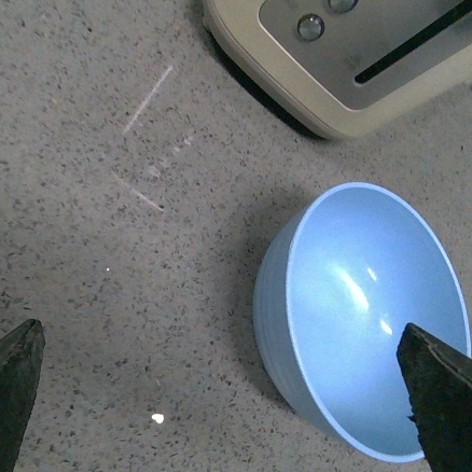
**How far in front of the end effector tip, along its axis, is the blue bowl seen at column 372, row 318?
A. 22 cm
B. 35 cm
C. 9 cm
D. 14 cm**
D

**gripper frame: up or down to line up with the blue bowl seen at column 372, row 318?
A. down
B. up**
A

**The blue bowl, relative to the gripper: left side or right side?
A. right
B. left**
A

